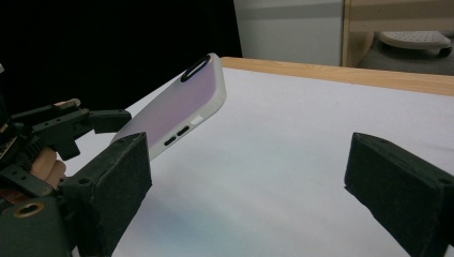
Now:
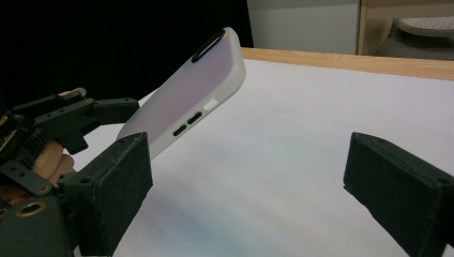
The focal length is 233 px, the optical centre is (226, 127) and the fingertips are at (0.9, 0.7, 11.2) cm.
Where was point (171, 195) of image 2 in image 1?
[165, 198]
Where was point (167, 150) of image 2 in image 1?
[160, 156]
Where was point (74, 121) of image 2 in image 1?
[69, 129]
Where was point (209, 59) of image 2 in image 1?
[196, 81]
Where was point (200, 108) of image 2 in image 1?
[188, 123]
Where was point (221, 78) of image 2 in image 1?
[205, 99]
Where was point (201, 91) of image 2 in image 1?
[188, 108]
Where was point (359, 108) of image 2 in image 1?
[335, 117]
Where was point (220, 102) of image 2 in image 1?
[204, 118]
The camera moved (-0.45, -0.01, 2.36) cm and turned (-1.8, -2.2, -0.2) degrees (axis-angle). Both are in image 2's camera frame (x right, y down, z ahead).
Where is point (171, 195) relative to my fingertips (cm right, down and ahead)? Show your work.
Match in image 1: (165, 198)
Lens distortion: small
Corrected for the turn = (165, 198) rotated by (1.8, 2.2, 0.2) degrees = (175, 189)
Disparity in y = 189 - 195 = -6 px, too small to triangulate
Estimated depth ≈ 28.5 cm
Right of the camera = (x - centre x) × depth / focal length = (171 - 226) × 28.5 / 233 = -6.7 cm
Down from the camera = (y - centre y) × depth / focal length = (195 - 127) × 28.5 / 233 = 8.3 cm
Offset = (right, down, depth) - fingertips = (-6.7, 8.3, 28.5) - (0.9, 0.7, 11.2) = (-7.6, 7.6, 17.3) cm
Would closing now pinch that exact spot? no
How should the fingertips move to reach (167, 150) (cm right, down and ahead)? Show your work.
Match in image 1: (160, 156)
Lens distortion: small
Corrected for the turn = (160, 156) rotated by (1.8, 2.2, 0.2) degrees = (170, 148)
Disparity in x = 170 - 167 = 3 px, too small to triangulate
Estimated depth ≈ 35.7 cm
Right of the camera = (x - centre x) × depth / focal length = (167 - 226) × 35.7 / 233 = -9.0 cm
Down from the camera = (y - centre y) × depth / focal length = (150 - 127) × 35.7 / 233 = 3.5 cm
Offset = (right, down, depth) - fingertips = (-9.0, 3.5, 35.7) - (0.9, 0.7, 11.2) = (-9.9, 2.8, 24.5) cm
Would closing now pinch that exact spot? no
